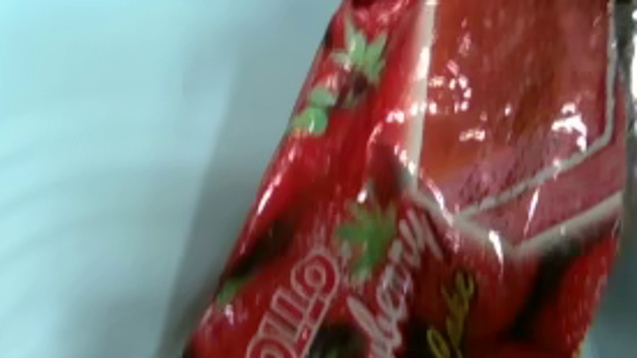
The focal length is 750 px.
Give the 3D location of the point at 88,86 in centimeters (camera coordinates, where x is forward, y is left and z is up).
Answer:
(11.8, 3.6, 1.5)

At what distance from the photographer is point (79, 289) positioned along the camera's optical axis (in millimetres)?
120

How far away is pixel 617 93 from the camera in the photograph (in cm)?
8.7

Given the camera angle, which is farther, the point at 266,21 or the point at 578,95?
the point at 266,21

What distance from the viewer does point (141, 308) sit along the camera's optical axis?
121 millimetres

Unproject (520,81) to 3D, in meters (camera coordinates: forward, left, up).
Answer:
(0.088, -0.024, 0.011)

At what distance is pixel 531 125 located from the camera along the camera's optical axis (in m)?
0.088

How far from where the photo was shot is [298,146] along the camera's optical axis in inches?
3.75

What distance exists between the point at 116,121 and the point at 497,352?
2.66 inches

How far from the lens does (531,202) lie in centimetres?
8.8

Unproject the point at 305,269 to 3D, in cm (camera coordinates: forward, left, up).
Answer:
(9.3, 0.2, -1.1)

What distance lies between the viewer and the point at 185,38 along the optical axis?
11.8 centimetres

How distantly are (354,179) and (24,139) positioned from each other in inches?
2.27

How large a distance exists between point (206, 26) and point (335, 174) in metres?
0.040

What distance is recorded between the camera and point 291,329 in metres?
0.093

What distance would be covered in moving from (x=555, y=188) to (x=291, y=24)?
0.052m

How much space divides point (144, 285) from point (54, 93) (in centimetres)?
3.3

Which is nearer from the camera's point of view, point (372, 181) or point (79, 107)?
point (372, 181)

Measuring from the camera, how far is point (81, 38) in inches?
4.58

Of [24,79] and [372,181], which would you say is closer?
[372,181]
